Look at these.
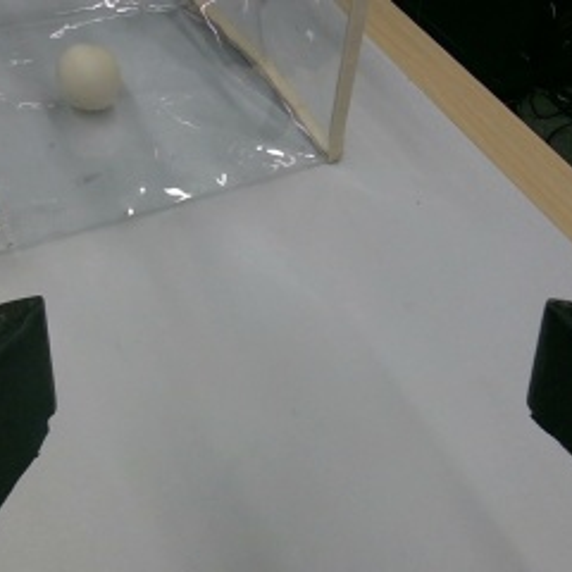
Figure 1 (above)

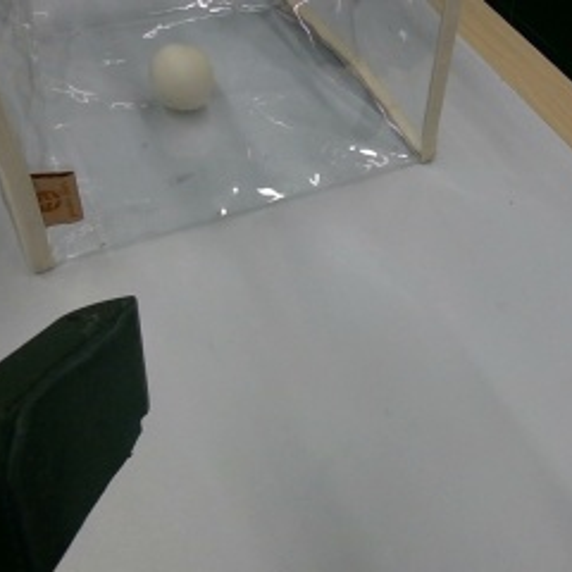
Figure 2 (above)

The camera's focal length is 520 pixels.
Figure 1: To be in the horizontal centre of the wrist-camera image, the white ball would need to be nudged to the right.
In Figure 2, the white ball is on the left.
